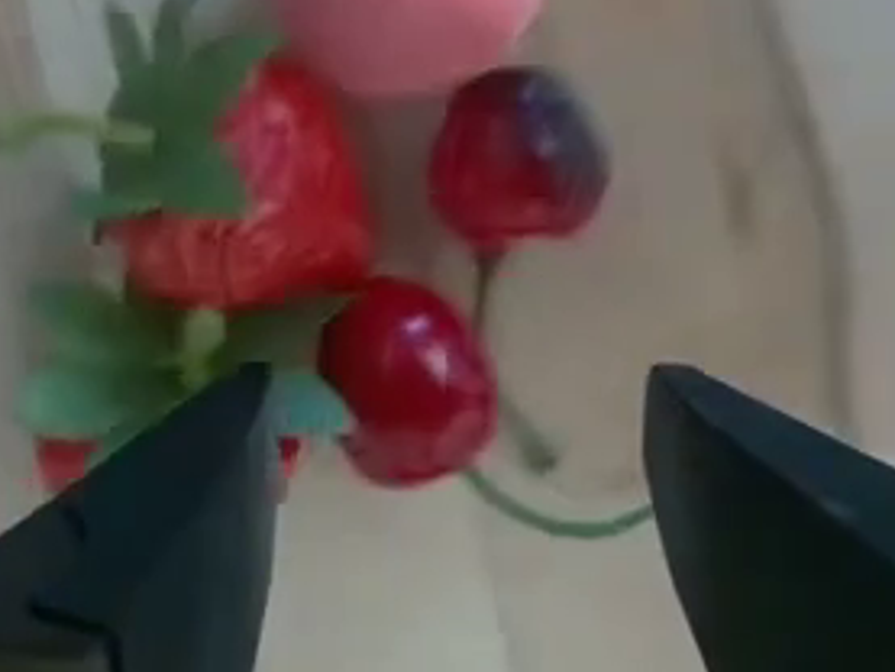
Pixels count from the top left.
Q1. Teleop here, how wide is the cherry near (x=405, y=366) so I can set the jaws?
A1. roughly 1.8 cm

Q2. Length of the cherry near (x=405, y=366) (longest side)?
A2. roughly 2.5 cm

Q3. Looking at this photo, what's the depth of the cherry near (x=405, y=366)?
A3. roughly 12.5 cm

